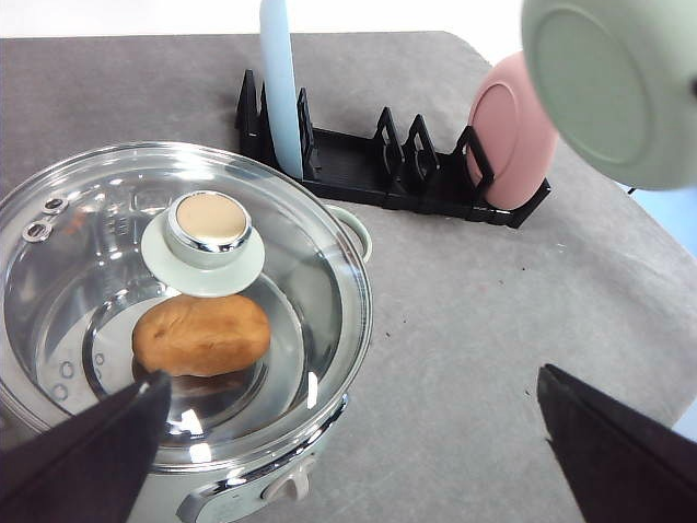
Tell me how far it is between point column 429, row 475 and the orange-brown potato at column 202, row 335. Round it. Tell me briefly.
It comes to 24 centimetres.

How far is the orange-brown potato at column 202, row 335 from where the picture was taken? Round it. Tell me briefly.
It's 35 centimetres away.

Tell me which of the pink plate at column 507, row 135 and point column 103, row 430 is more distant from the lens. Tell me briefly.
Farther: the pink plate at column 507, row 135

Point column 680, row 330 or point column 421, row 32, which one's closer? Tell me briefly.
Closer: point column 680, row 330

